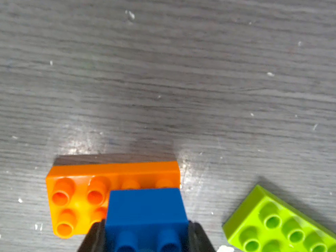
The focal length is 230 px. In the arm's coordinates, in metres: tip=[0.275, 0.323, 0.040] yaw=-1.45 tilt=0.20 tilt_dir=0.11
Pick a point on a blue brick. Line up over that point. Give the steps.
Blue brick: at (144, 207)
Spot straight below the gripper: (155, 233)
Error right in the picture ≈ -0.005 m
Error up in the picture ≈ 0.011 m
Picture right, in the arm's axes = (cos(yaw), sin(yaw)) = (cos(-1.45), sin(-1.45)) = (0.121, -0.993)
Picture up, in the arm's axes = (-sin(yaw), cos(yaw)) = (0.993, 0.121)
Move = error right * picture right + error up * picture up = -0.005 * (0.121, -0.993) + 0.011 * (0.993, 0.121) = (0.010, 0.006) m
New position = tip + move = (0.275, 0.323) + (0.010, 0.006) = (0.285, 0.329) m
Distance to move = sqrt(0.010^2 + 0.006^2) = 0.012 m
Lined up before the move (within 0.02 m)? 0.012 < 0.02, so yes
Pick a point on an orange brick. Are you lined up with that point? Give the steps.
Orange brick: at (75, 197)
Spot straight below the gripper: (155, 233)
Error right in the picture ≈ -0.038 m
Error up in the picture ≈ 0.004 m
Picture right, in the arm's axes = (cos(yaw), sin(yaw)) = (cos(-1.45), sin(-1.45)) = (0.121, -0.993)
Picture up, in the arm's axes = (-sin(yaw), cos(yaw)) = (0.993, 0.121)
Move = error right * picture right + error up * picture up = -0.038 * (0.121, -0.993) + 0.004 * (0.993, 0.121) = (-0.001, 0.038) m
New position = tip + move = (0.275, 0.323) + (-0.001, 0.038) = (0.274, 0.361) m
Distance to move = sqrt((-0.001)^2 + 0.038^2) = 0.038 m
Lined up (within 0.02 m)? 0.038 >= 0.02, so no
